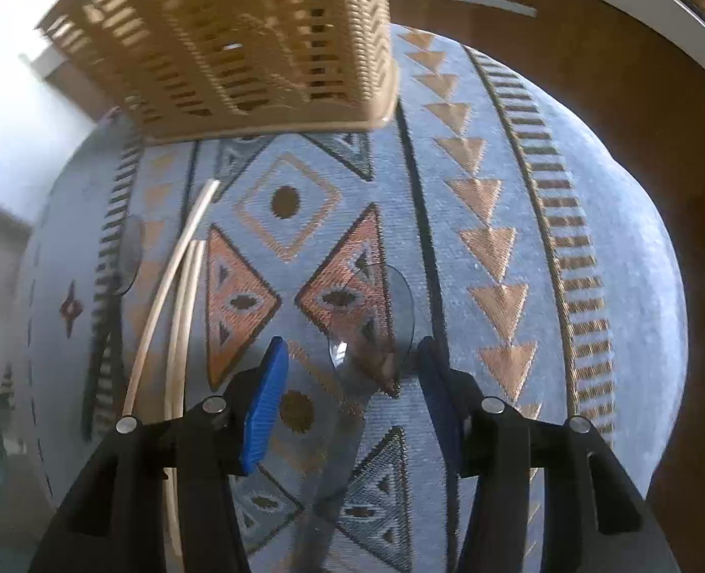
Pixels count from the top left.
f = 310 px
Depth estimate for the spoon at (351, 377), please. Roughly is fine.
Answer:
Estimated at 12 centimeters.
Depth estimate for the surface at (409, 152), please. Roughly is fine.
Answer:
Estimated at 13 centimeters.
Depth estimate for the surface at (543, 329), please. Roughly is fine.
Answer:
Estimated at 11 centimeters.
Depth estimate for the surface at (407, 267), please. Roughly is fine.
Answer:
Estimated at 12 centimeters.
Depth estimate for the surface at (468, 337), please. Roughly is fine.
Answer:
Estimated at 12 centimeters.
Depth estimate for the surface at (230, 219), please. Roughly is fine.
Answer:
Estimated at 14 centimeters.
